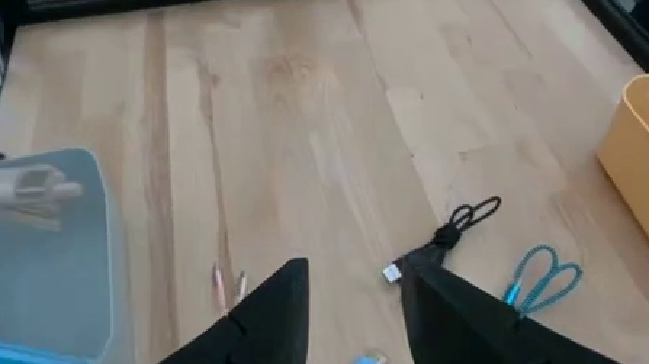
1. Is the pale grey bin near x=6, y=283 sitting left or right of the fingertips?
left
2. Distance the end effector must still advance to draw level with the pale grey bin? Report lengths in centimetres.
24.4
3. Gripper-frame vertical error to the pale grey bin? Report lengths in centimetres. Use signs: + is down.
+15.3
